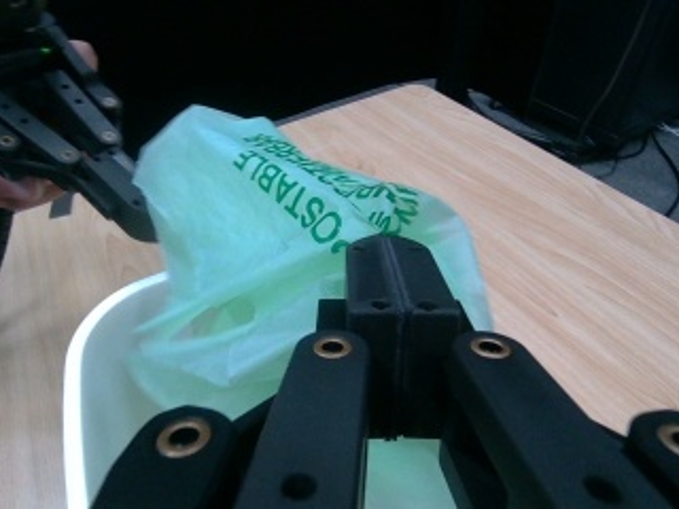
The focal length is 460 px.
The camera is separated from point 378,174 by 52.6 centimeters.
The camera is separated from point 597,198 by 48.3 centimeters.
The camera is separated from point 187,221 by 16.3 centimeters.
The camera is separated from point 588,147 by 154.4 centimeters.
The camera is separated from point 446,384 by 8.0 centimeters.
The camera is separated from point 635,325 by 36.6 centimeters.
